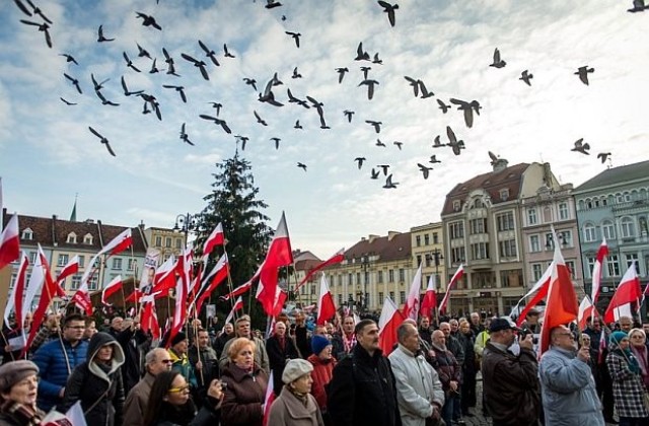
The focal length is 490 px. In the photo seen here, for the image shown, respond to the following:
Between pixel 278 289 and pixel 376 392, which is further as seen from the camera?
pixel 278 289

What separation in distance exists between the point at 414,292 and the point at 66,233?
191 ft

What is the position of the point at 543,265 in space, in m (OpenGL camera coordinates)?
(20.28, -4.85, -45.12)

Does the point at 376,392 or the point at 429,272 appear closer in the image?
the point at 376,392

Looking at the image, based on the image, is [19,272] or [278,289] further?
[278,289]

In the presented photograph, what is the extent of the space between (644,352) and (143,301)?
9158 mm

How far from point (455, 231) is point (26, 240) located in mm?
48348

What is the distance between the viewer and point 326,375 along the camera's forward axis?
18.3ft

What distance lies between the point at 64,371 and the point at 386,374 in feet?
11.4

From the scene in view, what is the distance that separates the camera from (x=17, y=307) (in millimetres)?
6336

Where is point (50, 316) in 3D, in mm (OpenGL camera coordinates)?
(-3693, -1399, -6547)

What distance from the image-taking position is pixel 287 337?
7.64 meters

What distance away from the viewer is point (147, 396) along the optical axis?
4102 mm

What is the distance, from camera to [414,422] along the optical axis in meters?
4.92

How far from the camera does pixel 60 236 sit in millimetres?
58156

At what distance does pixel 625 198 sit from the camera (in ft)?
133

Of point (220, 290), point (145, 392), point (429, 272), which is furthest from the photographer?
point (429, 272)

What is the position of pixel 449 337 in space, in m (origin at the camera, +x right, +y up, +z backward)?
(2.40, -2.38, -9.34)

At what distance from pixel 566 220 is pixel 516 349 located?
42.0 m

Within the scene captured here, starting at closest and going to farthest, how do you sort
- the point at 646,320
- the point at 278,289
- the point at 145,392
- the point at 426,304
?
1. the point at 145,392
2. the point at 278,289
3. the point at 426,304
4. the point at 646,320

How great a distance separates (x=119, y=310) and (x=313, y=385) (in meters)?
19.5

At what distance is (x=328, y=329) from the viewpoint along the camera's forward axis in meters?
9.19

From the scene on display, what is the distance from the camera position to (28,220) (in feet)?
190
